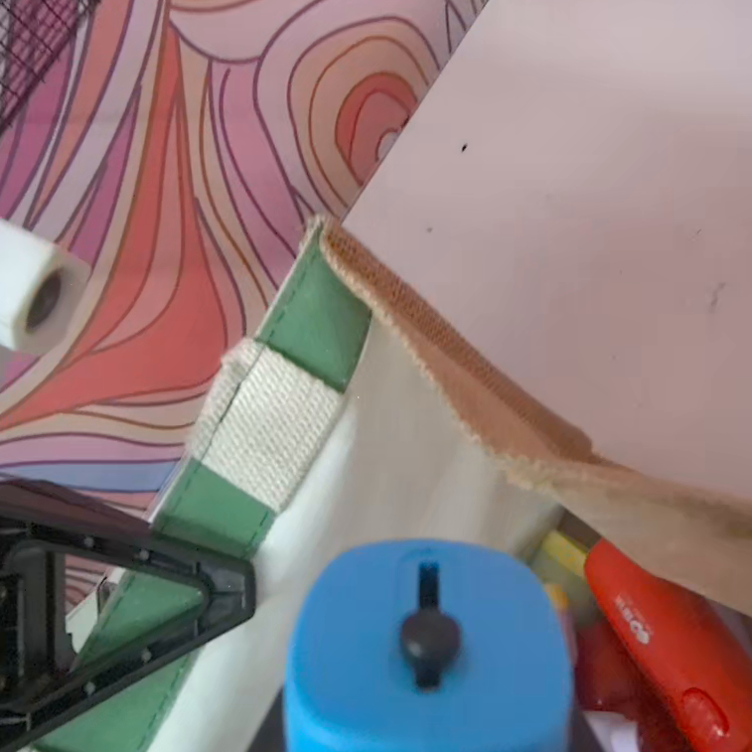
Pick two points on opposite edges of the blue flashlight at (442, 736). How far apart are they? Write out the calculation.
Real span: about 2.9 cm
Edge pixels: (285, 736), (570, 736)
Span in the image = 570 - 285 = 285 px
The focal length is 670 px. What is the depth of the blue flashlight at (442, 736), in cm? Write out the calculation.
Distance = focal length * real span / span in the image = 670 * 2.9 / 285 = 6.8 cm
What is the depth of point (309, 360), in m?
0.216
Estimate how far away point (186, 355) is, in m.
0.586
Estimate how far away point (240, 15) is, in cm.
52.4
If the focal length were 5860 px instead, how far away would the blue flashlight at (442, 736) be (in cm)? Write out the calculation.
Distance = focal length * real span / span in the image = 5860 * 2.9 / 285 = 59.6 cm
